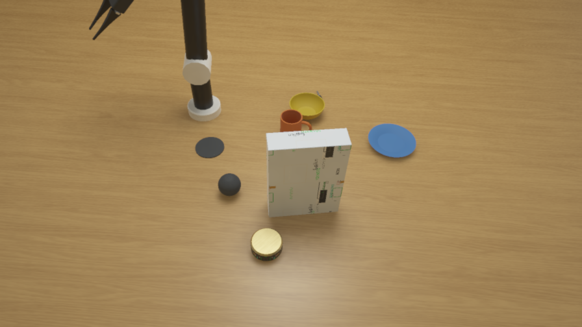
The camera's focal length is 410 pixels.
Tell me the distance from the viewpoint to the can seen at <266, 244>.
~1.1 metres
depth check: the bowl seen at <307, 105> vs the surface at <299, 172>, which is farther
the bowl seen at <307, 105>
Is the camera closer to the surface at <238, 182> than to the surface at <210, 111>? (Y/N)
Y
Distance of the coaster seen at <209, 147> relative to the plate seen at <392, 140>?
~0.6 metres
